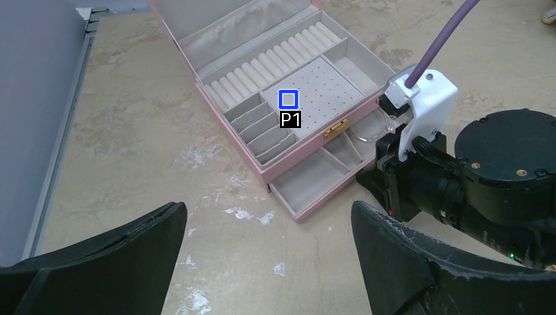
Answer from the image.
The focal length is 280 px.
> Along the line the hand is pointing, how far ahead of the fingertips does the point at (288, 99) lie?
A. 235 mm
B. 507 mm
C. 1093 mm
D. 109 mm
A. 235 mm
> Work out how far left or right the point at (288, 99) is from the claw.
17 mm to the right
